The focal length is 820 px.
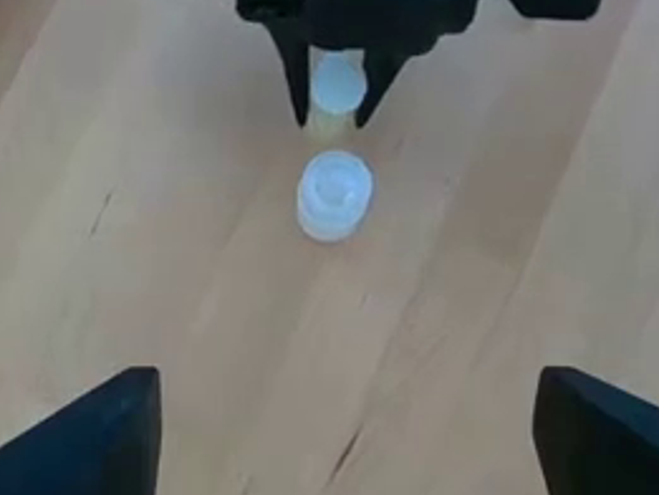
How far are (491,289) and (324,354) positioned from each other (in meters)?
0.092

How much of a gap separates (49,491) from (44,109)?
38.6 cm

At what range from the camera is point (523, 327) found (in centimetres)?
42.4

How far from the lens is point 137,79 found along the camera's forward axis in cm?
42.7

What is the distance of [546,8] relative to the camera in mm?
325

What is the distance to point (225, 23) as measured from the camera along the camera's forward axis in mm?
436

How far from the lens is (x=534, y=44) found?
1.469 feet

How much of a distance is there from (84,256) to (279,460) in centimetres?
14.3

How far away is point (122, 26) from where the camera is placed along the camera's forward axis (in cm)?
43.1

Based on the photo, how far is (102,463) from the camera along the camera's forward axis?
0.079 meters

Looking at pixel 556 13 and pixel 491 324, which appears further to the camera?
pixel 491 324

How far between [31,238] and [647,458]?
0.380m

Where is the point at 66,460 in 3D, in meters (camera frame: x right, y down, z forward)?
(-0.025, 0.020, 0.074)

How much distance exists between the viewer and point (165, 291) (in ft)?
1.352

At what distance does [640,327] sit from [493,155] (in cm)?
11.5

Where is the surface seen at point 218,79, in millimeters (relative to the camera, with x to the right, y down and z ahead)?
(-59, -88, 431)

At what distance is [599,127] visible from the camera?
0.444 metres

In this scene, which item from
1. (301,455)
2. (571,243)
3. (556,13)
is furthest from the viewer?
(571,243)

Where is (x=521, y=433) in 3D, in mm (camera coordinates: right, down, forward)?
(96, 93, 416)

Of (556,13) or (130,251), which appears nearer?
(556,13)

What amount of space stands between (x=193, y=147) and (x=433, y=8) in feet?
0.610

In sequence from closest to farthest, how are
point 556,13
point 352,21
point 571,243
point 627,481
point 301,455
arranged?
point 627,481
point 352,21
point 556,13
point 301,455
point 571,243

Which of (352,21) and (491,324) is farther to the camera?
(491,324)
